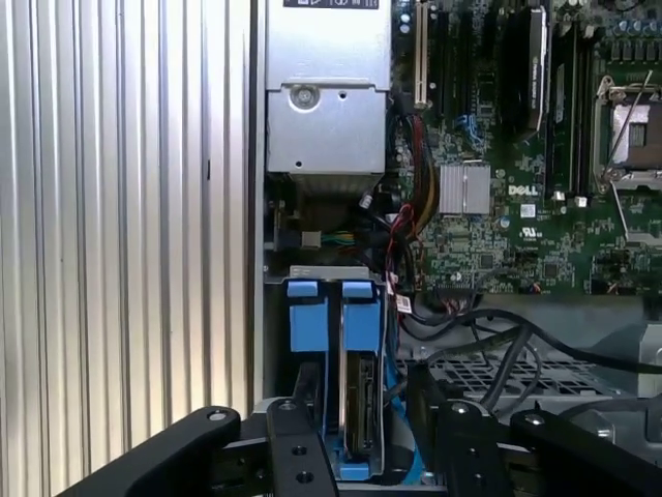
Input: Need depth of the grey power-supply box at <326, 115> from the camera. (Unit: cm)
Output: 21.4 centimetres.
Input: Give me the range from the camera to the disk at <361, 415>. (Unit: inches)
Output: 9.3 inches.
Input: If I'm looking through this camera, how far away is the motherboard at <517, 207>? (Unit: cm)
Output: 36.3 centimetres.
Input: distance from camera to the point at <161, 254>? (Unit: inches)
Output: 14.8 inches.
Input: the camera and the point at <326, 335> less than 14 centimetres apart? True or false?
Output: False.
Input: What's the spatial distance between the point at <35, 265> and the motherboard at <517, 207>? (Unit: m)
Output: 0.443 metres.
